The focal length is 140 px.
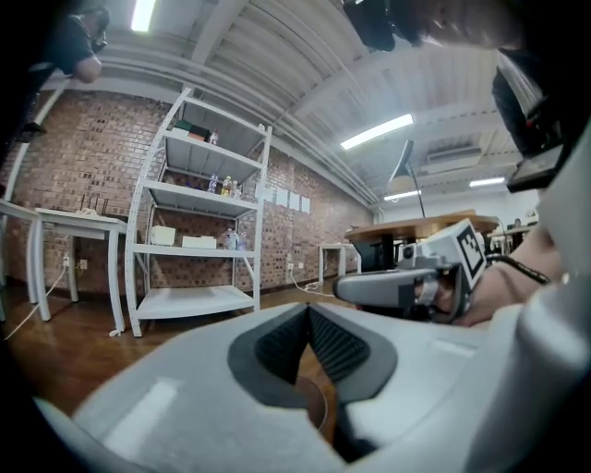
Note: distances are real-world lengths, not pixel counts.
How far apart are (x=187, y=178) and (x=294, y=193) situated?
1539 millimetres

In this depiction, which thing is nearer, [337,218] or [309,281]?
[309,281]

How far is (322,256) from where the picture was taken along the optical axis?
2591mm

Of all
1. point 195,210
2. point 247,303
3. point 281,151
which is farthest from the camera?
point 281,151

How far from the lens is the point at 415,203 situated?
155.59 inches

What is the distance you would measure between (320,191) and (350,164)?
3.524ft

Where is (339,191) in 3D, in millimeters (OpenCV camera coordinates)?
(1028, -1074, 3322)

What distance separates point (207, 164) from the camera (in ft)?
3.706

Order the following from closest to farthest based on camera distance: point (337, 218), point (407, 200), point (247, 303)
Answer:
point (247, 303) → point (337, 218) → point (407, 200)

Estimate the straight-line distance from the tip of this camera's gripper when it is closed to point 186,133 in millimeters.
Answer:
1357

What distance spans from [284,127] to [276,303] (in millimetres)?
2400

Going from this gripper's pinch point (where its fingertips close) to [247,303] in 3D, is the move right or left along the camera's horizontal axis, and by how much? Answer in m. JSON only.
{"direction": "left", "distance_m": 0.419}

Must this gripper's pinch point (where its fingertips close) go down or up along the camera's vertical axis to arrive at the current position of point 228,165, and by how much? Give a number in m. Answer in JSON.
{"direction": "up", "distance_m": 0.718}

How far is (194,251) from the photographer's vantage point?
2.560 feet

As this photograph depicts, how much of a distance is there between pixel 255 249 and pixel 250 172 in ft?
2.631

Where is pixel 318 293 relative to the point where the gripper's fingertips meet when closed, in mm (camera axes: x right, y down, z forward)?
(273, 781, 1760)

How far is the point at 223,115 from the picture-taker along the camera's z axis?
0.912m

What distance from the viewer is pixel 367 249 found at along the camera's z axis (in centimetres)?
161.3

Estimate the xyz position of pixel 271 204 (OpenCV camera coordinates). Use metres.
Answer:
(-0.389, -0.428, 1.940)

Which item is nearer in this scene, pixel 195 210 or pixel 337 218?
pixel 195 210

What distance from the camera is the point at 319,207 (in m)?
2.721

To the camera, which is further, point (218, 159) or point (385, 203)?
point (385, 203)

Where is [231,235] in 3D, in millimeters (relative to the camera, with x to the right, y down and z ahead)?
(-604, 6, 1184)

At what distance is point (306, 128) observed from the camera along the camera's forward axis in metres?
1.806

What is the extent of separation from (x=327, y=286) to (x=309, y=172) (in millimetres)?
2150

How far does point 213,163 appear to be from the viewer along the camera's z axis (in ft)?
3.675

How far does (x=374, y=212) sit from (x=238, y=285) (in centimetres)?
529.6
